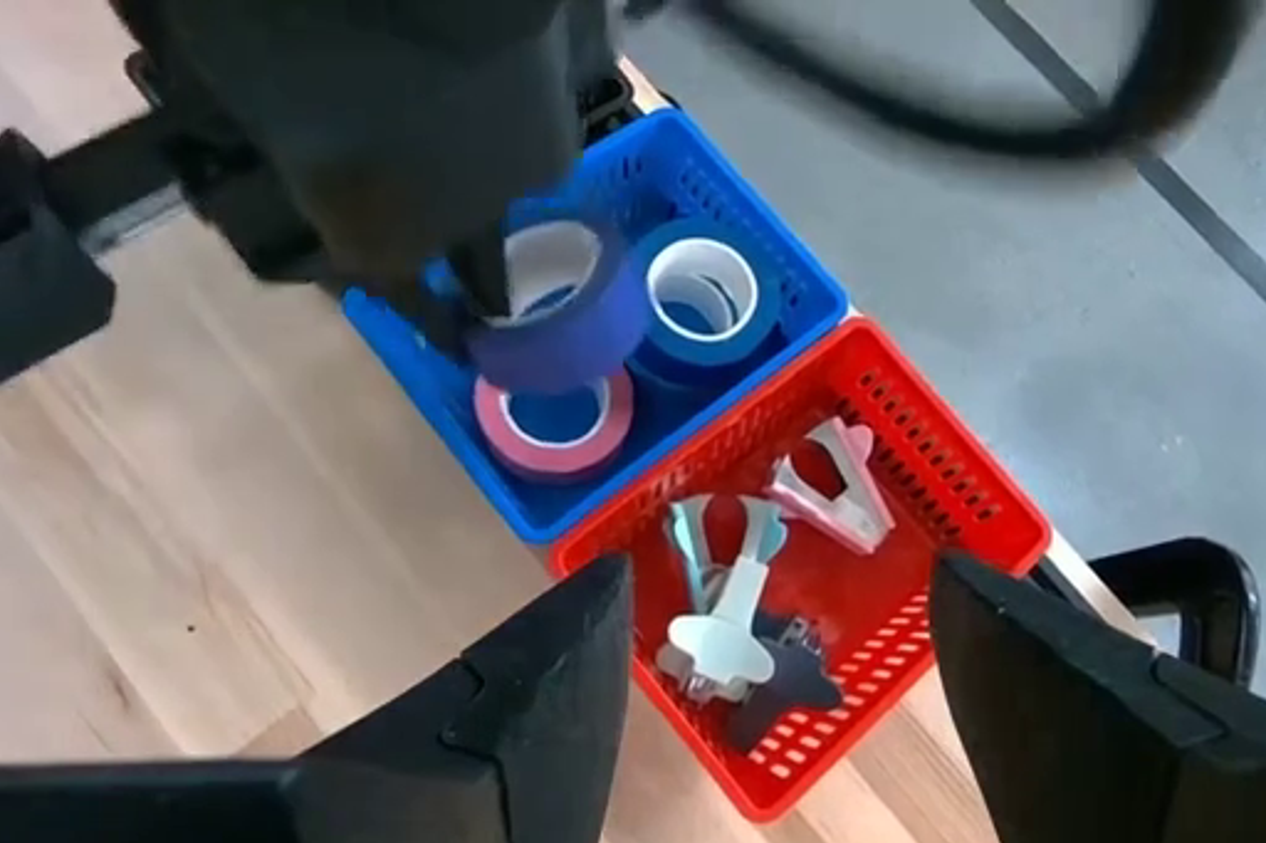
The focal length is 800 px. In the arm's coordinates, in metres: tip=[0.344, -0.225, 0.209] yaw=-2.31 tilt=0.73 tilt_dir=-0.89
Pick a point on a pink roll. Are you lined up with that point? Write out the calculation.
Pink roll: pixel (560, 421)
Spot straight below the gripper: (676, 682)
Error right in the image ≈ -0.048 m
Error up in the image ≈ 0.103 m
Image right, in the arm's axes = (cos(yaw), sin(yaw)) = (cos(-2.31), sin(-2.31)) = (-0.674, -0.739)
Image up, in the arm's axes = (-sin(yaw), cos(yaw)) = (0.739, -0.674)
Move = error right × image right + error up × image up = -0.048 × (-0.674, -0.739) + 0.103 × (0.739, -0.674) = (0.108, -0.034) m
Goal = tip + move = (0.344, -0.225) + (0.108, -0.034) = (0.452, -0.259) m
Length of the move = √(0.108² + (-0.034)²) = 0.113 m
Lined up (within 0.02 m)? 0.113 ≥ 0.02, so no
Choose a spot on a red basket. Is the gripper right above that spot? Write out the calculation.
Red basket: pixel (901, 498)
Spot straight below the gripper: (676, 682)
Error right in the image ≈ 0.096 m
Error up in the image ≈ 0.078 m
Image right, in the arm's axes = (cos(yaw), sin(yaw)) = (cos(-2.31), sin(-2.31)) = (-0.674, -0.739)
Image up, in the arm's axes = (-sin(yaw), cos(yaw)) = (0.739, -0.674)
Move = error right × image right + error up × image up = 0.096 × (-0.674, -0.739) + 0.078 × (0.739, -0.674) = (-0.007, -0.124) m
Goal = tip + move = (0.344, -0.225) + (-0.007, -0.124) = (0.337, -0.349) m
Length of the move = √((-0.007)² + (-0.124)²) = 0.124 m
Lined up (within 0.02 m)? 0.124 ≥ 0.02, so no
